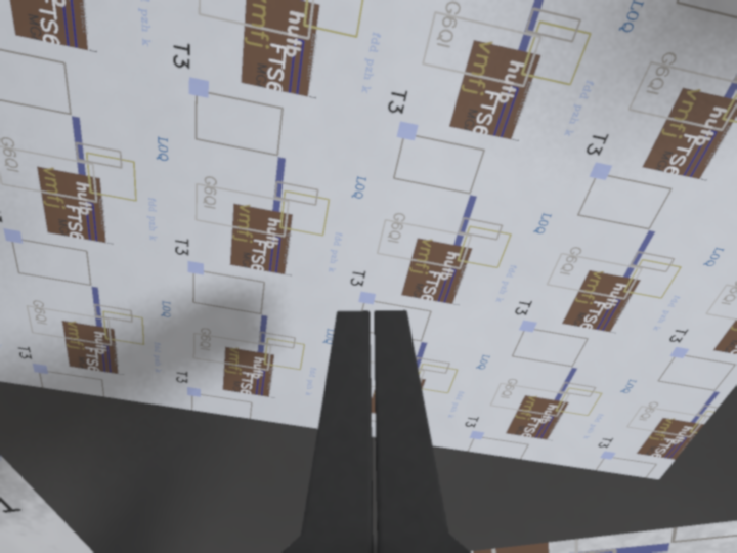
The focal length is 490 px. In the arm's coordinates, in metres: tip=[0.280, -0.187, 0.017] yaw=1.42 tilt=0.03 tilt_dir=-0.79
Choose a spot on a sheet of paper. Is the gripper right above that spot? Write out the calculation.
Sheet of paper: pixel (380, 193)
Spot straight below the gripper: (373, 266)
Error right in the image ≈ 0.002 m
Error up in the image ≈ 0.025 m
Image right, in the arm's axes = (cos(yaw), sin(yaw)) = (cos(1.42), sin(1.42)) = (0.150, 0.989)
Image up, in the arm's axes = (-sin(yaw), cos(yaw)) = (-0.989, 0.150)
Move = error right * image right + error up * image up = 0.002 * (0.150, 0.989) + 0.025 * (-0.989, 0.150) = (-0.024, 0.006) m
Goal = tip + move = (0.280, -0.187) + (-0.024, 0.006) = (0.256, -0.181) m
Length of the move = sqrt((-0.024)^2 + 0.006^2) = 0.025 m
Lined up (within 0.02 m)? 0.025 >= 0.02, so no
